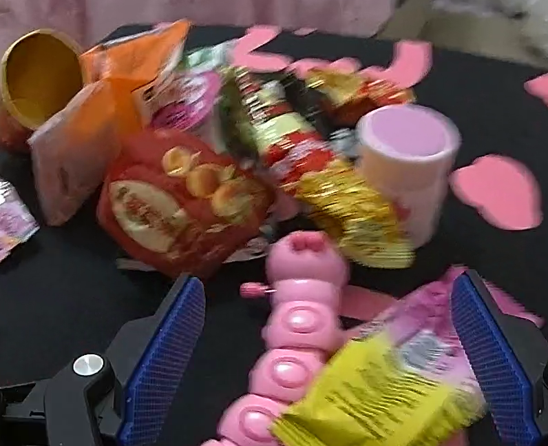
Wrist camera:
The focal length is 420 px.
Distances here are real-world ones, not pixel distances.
distance from the point at [540, 353] to the point at [536, 109] is roughly 34 cm
The straight-line distance between the point at [124, 353] and the point at [486, 421] is 16 cm.
The camera sees the point at [540, 353] at a depth of 7 cm.
In camera coordinates, the point at [7, 143] has a depth of 27 cm.
The point at [124, 353] lies at roughly 9 cm from the camera.
The distance from the camera to the point at [198, 227] is 20 cm.
The distance between the camera and the point at [536, 109] comes out to 33 cm.
